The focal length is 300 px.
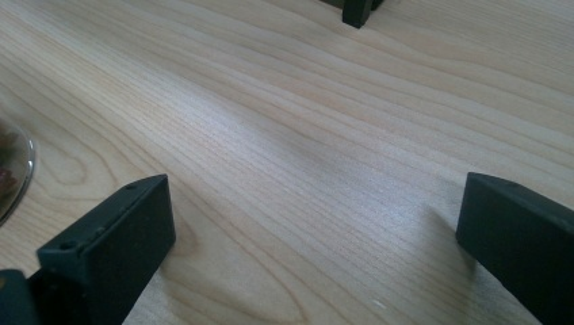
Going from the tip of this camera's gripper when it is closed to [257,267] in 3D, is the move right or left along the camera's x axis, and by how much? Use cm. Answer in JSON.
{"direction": "left", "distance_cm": 1.8}

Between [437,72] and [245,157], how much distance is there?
0.092m

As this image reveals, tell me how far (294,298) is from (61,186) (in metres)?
0.090

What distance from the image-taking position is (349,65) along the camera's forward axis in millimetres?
130

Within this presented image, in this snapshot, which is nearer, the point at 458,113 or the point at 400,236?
the point at 400,236

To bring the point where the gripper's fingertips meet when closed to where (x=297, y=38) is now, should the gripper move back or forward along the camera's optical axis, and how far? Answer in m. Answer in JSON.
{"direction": "forward", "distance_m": 0.026}

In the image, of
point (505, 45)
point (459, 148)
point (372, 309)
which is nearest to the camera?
point (372, 309)

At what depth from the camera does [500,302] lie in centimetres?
8.7

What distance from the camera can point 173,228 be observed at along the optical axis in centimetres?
9.2

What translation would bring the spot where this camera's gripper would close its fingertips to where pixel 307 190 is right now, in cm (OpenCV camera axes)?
(-0.1, 0.3, -0.9)

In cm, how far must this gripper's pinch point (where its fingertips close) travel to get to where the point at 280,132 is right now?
2.2

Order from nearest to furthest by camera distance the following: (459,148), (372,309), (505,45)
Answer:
(372,309) < (459,148) < (505,45)

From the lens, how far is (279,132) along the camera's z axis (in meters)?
0.115

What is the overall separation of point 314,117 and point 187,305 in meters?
0.079

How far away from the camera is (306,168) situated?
0.352 feet

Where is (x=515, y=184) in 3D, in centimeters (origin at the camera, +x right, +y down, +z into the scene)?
(5.6, 0.6, 7.2)

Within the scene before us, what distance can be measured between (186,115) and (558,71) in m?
0.162

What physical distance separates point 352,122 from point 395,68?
36mm

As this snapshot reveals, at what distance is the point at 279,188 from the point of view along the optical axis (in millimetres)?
104

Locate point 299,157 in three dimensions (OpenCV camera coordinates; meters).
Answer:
(0.005, -0.002, 0.109)

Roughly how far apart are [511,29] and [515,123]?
58 millimetres

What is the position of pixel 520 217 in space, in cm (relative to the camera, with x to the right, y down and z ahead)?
(5.1, 1.2, 6.4)

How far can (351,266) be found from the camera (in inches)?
3.62

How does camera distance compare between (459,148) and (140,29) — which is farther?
(140,29)

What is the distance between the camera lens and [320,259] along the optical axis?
9.3cm

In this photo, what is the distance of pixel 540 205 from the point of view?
6.3 centimetres

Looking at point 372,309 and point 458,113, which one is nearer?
point 372,309
